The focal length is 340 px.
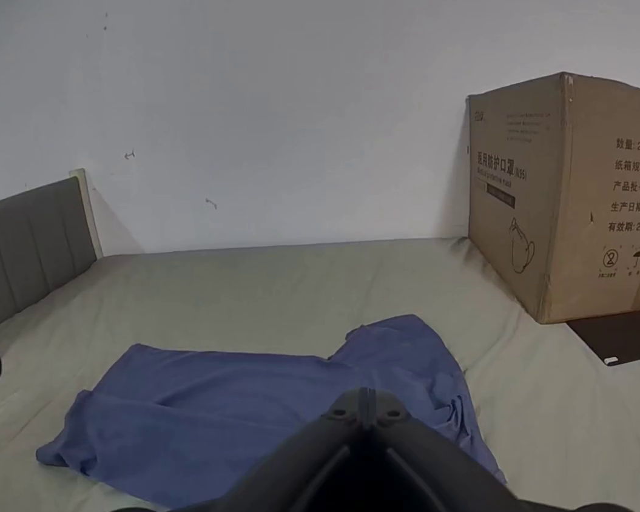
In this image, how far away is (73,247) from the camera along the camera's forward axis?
116.7 cm

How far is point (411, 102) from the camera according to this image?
1.038 metres

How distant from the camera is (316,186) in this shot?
3.851ft

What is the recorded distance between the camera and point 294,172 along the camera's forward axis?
3.819 ft

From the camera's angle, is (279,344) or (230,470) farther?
(279,344)

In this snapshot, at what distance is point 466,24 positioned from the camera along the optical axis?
2.984 ft

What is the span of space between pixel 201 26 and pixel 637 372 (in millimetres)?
1531

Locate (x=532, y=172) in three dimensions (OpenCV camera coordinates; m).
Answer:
(0.438, -0.174, 0.610)

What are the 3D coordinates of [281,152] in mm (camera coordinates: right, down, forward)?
(-138, -351, 1145)

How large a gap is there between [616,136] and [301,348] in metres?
0.715

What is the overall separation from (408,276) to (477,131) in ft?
1.704

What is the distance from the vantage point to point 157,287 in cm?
96.7

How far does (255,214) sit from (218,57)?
0.577 meters

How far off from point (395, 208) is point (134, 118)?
1.049 metres

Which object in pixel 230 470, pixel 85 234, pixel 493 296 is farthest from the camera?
pixel 85 234

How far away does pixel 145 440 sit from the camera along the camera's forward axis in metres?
0.422

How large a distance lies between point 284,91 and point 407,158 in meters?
0.472

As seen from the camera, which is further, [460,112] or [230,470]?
[460,112]

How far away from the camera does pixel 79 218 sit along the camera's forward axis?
3.981 ft

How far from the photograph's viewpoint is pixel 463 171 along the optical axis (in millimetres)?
1097

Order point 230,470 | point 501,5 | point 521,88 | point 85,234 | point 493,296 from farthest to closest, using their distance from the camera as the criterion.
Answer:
point 85,234 > point 501,5 > point 493,296 > point 521,88 > point 230,470

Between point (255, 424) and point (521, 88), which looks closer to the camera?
point (255, 424)

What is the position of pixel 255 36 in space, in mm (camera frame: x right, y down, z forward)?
(-240, -739, 1012)
